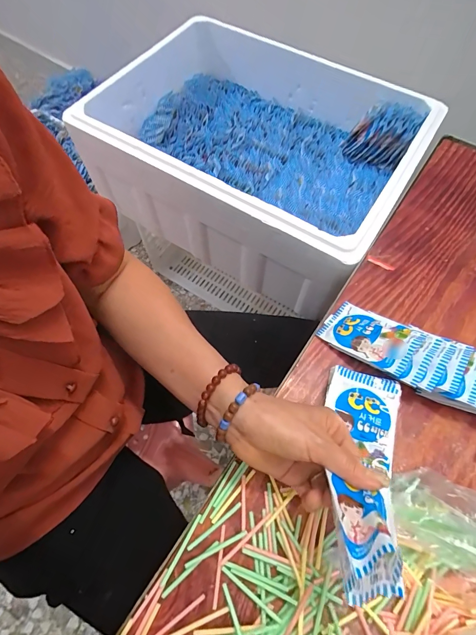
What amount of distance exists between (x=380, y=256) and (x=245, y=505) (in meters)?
0.360

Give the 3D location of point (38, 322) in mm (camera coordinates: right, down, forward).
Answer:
(-145, 4, 245)

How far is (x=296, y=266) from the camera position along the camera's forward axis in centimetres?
54.0

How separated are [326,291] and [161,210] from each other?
338mm

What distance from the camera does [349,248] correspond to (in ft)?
1.534

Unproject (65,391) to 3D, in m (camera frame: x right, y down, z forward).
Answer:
(-0.159, 0.068, 0.313)

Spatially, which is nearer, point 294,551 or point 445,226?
point 294,551

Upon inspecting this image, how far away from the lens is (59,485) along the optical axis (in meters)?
0.362

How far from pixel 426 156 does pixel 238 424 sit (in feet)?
1.826

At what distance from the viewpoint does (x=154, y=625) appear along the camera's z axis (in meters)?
0.297

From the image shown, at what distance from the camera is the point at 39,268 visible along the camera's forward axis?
0.229 meters

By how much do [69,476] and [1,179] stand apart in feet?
1.020

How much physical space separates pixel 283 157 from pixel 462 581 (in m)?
0.718

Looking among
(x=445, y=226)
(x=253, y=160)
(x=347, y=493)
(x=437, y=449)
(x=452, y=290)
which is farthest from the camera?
(x=253, y=160)

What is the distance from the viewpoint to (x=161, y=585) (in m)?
0.303

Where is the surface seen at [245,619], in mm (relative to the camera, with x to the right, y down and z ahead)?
(6, 261, 296)

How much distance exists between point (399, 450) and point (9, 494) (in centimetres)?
38.7

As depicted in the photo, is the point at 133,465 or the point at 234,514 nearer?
the point at 234,514

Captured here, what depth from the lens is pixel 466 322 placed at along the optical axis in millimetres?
427

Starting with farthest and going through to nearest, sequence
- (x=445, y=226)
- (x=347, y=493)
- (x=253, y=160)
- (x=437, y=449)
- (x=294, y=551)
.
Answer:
(x=253, y=160) → (x=445, y=226) → (x=437, y=449) → (x=294, y=551) → (x=347, y=493)

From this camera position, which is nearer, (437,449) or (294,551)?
(294,551)

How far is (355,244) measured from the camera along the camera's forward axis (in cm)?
46.8

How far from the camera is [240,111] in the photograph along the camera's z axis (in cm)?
76.9
